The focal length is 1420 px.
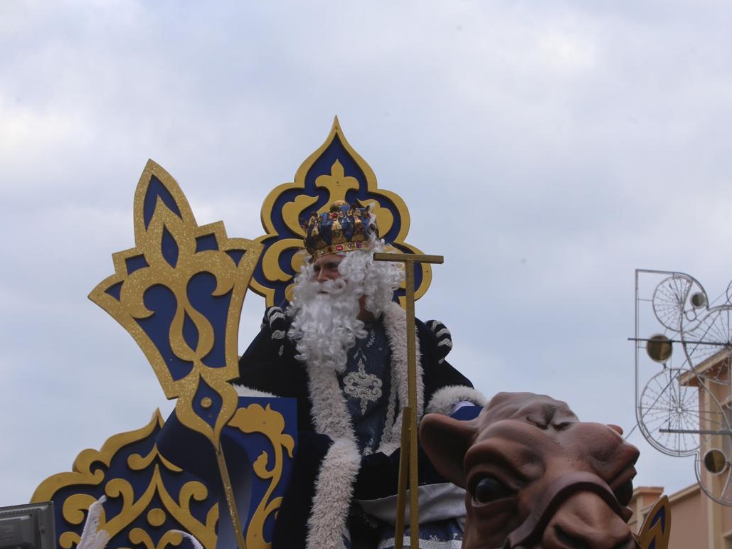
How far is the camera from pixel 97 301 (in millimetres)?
5387

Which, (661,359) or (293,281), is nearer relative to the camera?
(293,281)

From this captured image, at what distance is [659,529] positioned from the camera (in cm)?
740

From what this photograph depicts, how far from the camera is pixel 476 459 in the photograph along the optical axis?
4051 mm

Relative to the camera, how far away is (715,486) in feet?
77.8

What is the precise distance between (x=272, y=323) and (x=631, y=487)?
10.1 ft

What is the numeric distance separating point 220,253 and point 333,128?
3016 mm

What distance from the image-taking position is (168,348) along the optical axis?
544 cm

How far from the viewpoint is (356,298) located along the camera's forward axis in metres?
6.91

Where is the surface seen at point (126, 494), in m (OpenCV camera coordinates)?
(-1.31, 1.20, 7.72)

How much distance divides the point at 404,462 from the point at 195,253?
1.38 m

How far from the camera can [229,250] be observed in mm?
5647

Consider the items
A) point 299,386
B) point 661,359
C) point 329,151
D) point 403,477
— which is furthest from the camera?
point 661,359

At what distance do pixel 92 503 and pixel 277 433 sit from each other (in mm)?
2053

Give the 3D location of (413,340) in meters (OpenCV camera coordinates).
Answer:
(0.16, 0.22, 4.64)

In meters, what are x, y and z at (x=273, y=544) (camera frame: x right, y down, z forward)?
(-0.39, 1.15, 6.03)

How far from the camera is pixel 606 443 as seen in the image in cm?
405

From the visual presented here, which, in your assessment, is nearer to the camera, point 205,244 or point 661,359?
point 205,244

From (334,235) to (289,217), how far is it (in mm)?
1108

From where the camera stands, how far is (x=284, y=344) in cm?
688

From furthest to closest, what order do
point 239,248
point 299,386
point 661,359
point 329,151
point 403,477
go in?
point 661,359 → point 329,151 → point 299,386 → point 239,248 → point 403,477

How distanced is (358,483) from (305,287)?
4.28ft

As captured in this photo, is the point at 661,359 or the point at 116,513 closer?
the point at 116,513
